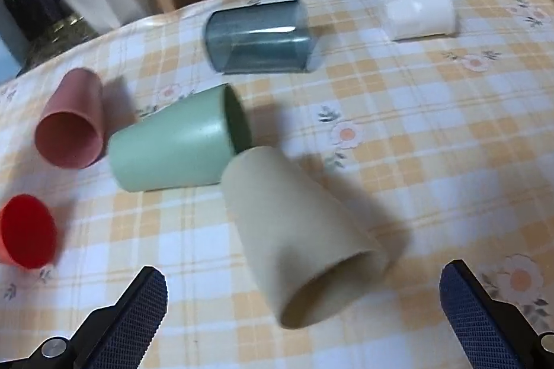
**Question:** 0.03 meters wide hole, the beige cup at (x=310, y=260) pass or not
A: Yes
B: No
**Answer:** B: No

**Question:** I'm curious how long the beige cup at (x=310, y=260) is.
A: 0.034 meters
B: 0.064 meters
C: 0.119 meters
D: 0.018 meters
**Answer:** C: 0.119 meters

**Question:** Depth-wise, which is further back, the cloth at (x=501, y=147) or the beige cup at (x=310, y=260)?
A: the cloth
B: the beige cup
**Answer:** A: the cloth

